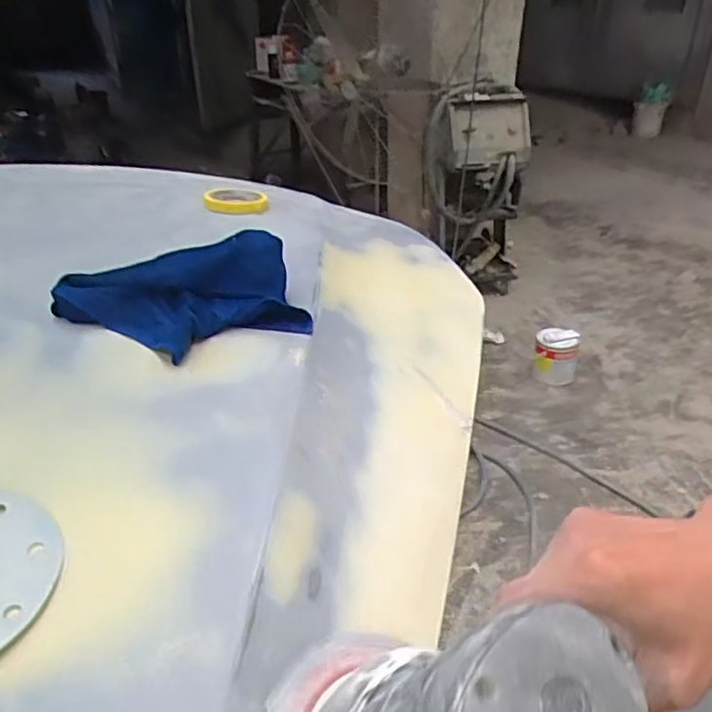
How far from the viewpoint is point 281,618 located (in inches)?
15.56

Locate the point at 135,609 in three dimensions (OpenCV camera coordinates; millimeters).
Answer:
(-132, 152, 383)

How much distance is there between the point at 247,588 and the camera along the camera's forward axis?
1.322ft

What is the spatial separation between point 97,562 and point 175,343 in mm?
237

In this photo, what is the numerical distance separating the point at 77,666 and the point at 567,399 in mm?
2132

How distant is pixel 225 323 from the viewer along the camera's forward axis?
2.088ft

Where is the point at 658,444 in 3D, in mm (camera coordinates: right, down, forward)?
(960, 280, 2028)

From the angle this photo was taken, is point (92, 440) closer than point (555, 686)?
No

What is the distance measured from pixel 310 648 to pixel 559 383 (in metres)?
2.05

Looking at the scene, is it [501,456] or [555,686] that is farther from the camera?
[501,456]

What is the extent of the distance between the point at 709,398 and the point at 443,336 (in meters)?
1.94

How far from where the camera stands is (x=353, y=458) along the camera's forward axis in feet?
1.75

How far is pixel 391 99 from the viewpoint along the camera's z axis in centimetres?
231.2

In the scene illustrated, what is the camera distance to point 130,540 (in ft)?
1.40

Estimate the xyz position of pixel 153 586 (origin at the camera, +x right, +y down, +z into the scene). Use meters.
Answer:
(-0.126, 0.143, 0.398)

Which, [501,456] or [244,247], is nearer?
[244,247]

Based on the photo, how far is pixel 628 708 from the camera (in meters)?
0.24

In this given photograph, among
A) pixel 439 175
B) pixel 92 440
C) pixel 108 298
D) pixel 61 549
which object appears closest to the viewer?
pixel 61 549

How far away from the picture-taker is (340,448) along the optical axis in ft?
1.77

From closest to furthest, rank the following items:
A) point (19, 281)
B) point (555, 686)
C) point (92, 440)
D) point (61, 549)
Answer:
point (555, 686) → point (61, 549) → point (92, 440) → point (19, 281)

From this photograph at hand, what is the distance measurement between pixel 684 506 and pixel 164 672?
5.829 feet

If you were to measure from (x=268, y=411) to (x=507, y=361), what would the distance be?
2078mm

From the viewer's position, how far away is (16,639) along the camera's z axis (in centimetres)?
36.6
